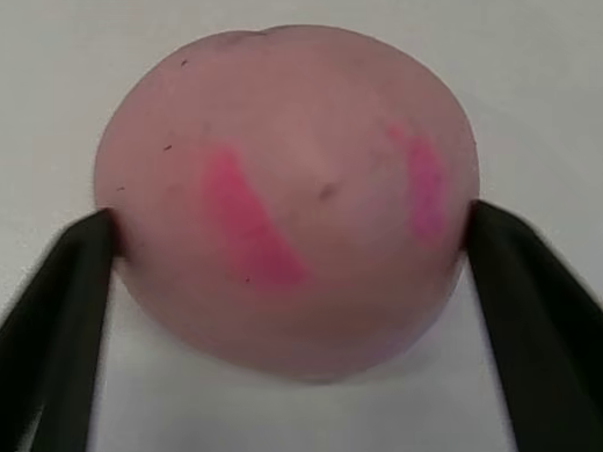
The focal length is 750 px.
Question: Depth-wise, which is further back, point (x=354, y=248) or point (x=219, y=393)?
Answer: point (x=219, y=393)

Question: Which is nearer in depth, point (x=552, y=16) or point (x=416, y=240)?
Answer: point (x=416, y=240)

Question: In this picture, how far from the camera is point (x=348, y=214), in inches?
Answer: 4.6 inches

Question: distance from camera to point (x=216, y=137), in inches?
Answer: 4.7 inches

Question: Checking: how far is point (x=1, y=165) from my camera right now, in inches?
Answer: 5.7 inches

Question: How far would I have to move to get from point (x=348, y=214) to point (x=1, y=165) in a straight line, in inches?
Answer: 2.9 inches

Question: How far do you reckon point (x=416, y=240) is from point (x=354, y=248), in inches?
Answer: 0.5 inches

